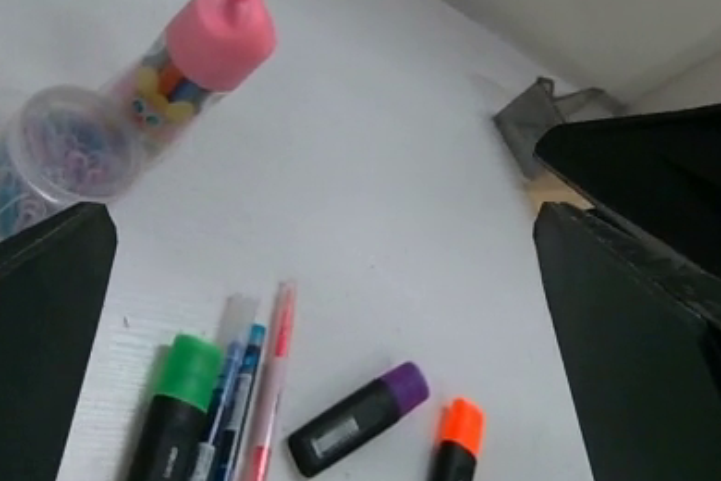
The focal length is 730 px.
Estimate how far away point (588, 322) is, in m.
0.12
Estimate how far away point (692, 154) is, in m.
0.20
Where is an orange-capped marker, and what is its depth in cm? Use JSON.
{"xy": [448, 480], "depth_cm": 41.7}
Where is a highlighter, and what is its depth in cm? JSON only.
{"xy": [171, 452], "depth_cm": 30.8}
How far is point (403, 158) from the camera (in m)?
0.57
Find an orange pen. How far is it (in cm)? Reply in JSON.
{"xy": [267, 415], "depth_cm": 36.0}
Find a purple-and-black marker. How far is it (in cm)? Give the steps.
Location: (359, 419)
Edges: (343, 398), (371, 439)
Apparent size = √((371 - 343)² + (439 - 398)²) = 50 px
Physical size ≈ 2.6 cm
Depth = focal length × physical size / apparent size = 730 × 2.6 / 50 = 38.0 cm
